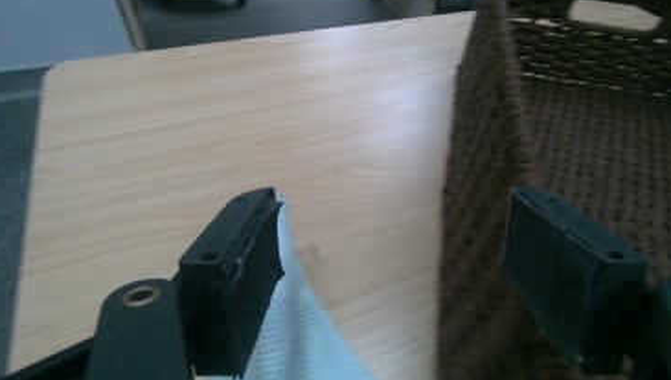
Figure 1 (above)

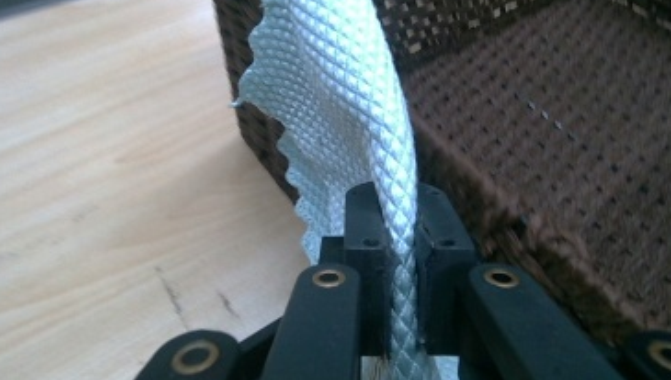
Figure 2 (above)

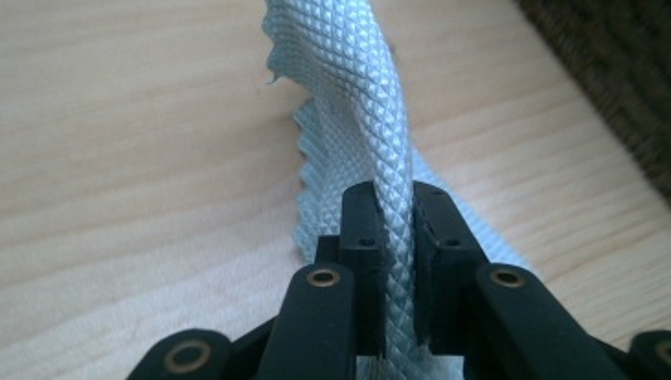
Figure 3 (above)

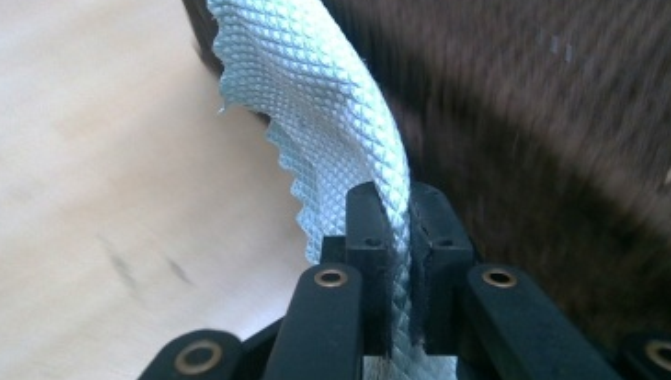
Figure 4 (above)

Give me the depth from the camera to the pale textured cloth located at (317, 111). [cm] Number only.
11.6
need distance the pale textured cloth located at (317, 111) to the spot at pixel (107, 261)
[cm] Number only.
14.6
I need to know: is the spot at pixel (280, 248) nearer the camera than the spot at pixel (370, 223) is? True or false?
False
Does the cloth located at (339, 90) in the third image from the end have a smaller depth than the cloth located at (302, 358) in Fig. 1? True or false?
True
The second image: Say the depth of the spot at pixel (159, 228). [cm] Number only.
22.7
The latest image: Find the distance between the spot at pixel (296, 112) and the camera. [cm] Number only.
14.3
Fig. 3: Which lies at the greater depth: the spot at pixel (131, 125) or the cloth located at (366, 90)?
spot at pixel (131, 125)
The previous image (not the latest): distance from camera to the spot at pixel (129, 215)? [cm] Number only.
14.4
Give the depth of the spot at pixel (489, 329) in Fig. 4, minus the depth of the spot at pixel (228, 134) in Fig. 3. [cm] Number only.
-9.9
